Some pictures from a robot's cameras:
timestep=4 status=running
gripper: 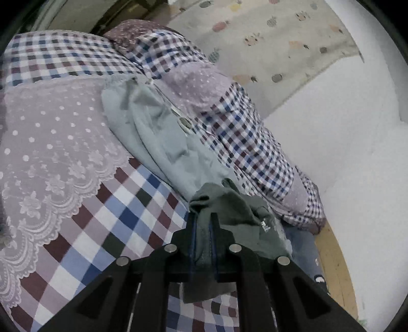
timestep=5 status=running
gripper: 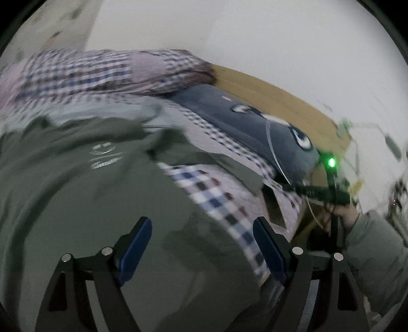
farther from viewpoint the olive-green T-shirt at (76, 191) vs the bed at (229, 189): the bed
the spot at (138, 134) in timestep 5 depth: 40 cm
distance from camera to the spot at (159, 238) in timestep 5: 21 cm
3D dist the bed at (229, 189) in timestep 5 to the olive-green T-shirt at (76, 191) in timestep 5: 33 cm
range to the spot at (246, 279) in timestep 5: 20 cm
